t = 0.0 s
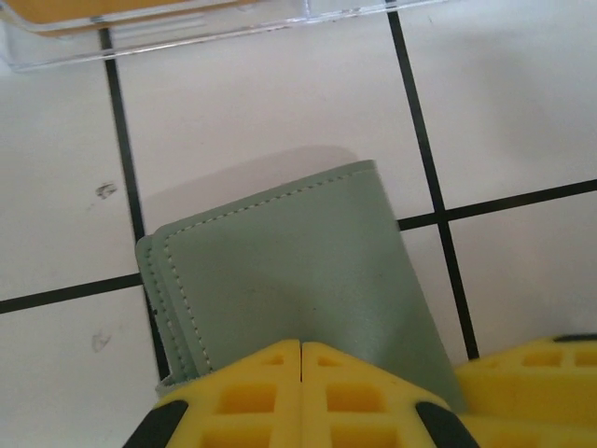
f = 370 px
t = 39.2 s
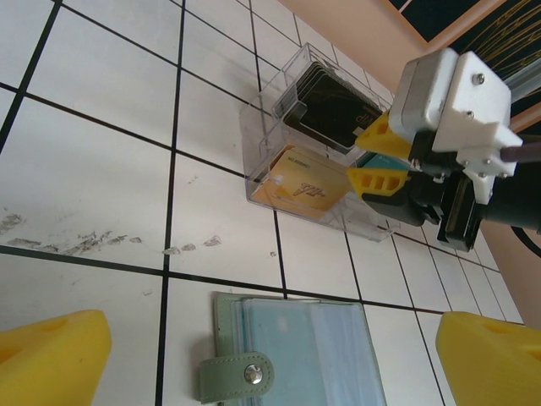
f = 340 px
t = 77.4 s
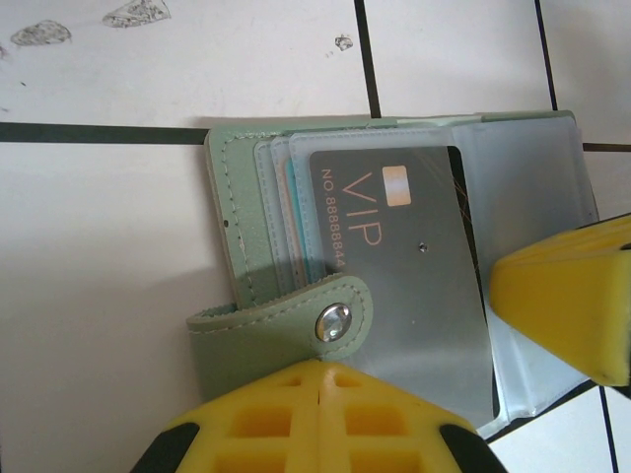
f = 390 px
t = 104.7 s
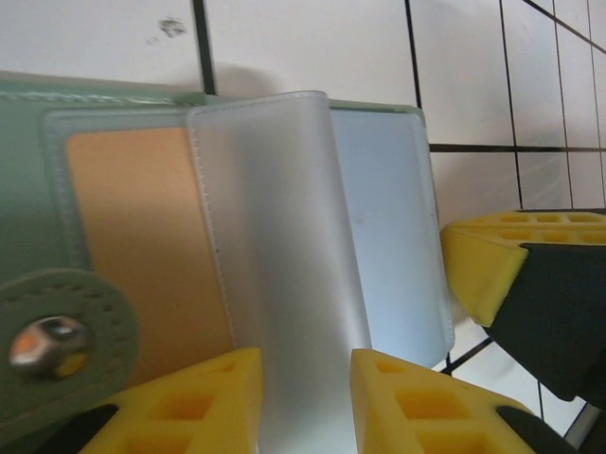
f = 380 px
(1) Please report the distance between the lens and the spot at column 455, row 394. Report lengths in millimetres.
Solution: 68 mm.
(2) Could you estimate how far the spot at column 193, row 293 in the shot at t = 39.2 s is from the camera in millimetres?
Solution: 215 mm.
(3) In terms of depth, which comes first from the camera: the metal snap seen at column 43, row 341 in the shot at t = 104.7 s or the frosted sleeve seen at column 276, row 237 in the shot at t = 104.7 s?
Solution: The metal snap.
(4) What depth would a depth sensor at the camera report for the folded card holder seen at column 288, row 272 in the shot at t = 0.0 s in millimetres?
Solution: 101 mm.
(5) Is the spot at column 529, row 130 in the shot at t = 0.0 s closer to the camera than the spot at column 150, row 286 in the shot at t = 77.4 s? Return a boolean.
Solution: False
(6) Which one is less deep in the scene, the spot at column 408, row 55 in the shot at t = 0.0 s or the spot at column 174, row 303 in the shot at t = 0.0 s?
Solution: The spot at column 174, row 303 in the shot at t = 0.0 s.
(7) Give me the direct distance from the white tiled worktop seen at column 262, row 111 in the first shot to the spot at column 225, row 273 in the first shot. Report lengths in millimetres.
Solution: 58 mm.
